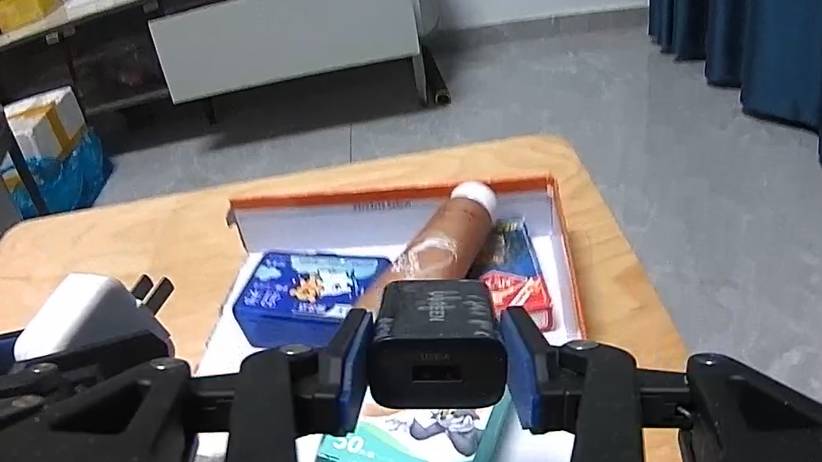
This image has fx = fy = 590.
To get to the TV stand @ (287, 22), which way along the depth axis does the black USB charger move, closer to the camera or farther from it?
Farther
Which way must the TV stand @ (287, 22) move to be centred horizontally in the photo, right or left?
Right
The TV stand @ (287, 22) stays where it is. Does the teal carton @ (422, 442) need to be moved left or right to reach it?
Left
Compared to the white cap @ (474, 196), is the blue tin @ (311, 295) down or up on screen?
Down
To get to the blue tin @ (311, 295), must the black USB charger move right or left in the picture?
Left
